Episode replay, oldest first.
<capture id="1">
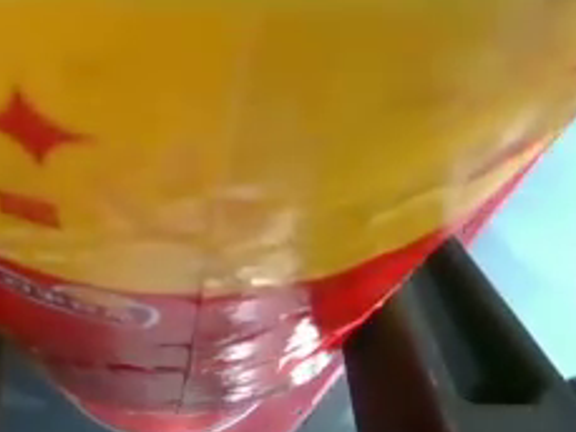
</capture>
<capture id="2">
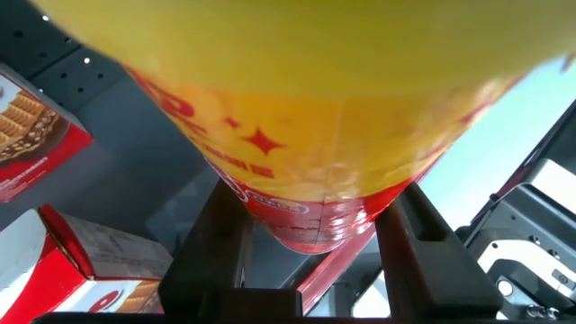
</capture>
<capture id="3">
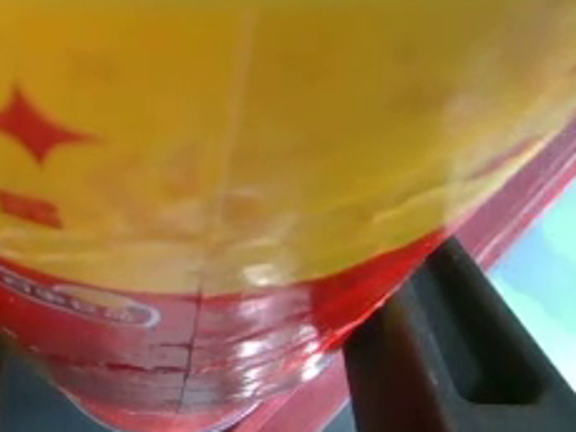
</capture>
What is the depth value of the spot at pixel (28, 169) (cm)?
4.5
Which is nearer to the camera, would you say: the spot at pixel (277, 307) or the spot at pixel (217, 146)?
spot at pixel (217, 146)
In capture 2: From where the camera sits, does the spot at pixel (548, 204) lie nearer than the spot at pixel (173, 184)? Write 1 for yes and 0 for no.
0
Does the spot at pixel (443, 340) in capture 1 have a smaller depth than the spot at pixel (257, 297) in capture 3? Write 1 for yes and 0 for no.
0
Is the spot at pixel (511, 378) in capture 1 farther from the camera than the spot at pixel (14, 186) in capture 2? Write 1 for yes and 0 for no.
0
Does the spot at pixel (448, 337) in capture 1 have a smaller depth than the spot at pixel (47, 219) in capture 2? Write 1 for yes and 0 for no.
1
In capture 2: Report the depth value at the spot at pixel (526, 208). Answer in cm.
35.3
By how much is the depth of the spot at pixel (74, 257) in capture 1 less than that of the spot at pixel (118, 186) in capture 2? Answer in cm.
21.8
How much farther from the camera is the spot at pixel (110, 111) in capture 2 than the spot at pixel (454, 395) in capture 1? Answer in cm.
21.7
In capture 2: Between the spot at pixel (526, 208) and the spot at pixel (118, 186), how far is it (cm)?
45.1
